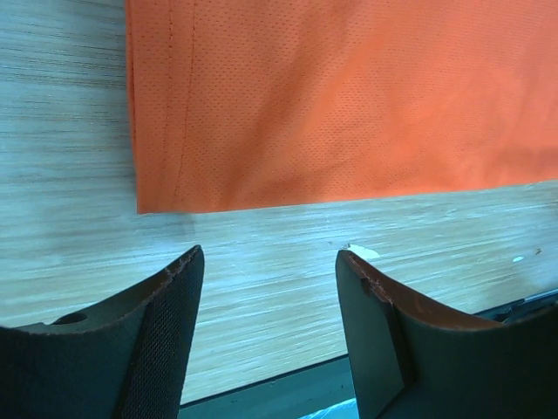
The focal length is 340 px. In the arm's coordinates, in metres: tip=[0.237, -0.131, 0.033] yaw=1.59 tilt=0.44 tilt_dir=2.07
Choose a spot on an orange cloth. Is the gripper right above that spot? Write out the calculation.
Orange cloth: pixel (272, 102)
Going straight down, the gripper lands at: (252, 219)
Error right in the picture ≈ 0.009 m
Error up in the picture ≈ 0.059 m
Picture right, in the arm's axes = (cos(yaw), sin(yaw)) = (cos(1.59), sin(1.59)) = (-0.019, 1.000)
Picture up, in the arm's axes = (-sin(yaw), cos(yaw)) = (-1.000, -0.019)
Move = error right × picture right + error up × picture up = 0.009 × (-0.019, 1.000) + 0.059 × (-1.000, -0.019) = (-0.059, 0.008) m
Target = tip + move = (0.237, -0.131) + (-0.059, 0.008) = (0.178, -0.123) m
Distance to move = √((-0.059)² + 0.008²) = 0.060 m
Lined up (within 0.02 m)? 0.060 ≥ 0.02, so no
